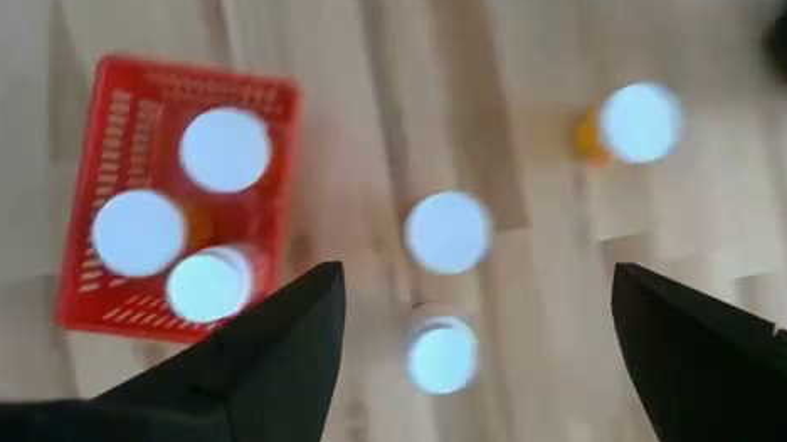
Align with the white cap at column 226, row 148: left or right?
1) right
2) left
2
Looking at the image, does the red slatted plastic basket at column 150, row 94 sit to the right of the end effector?
1) No
2) Yes
1
If I'm looking through this camera, how far away is the white cap at column 226, row 148?
1) 17.0 inches
2) 11.5 inches
3) 25.2 inches
2
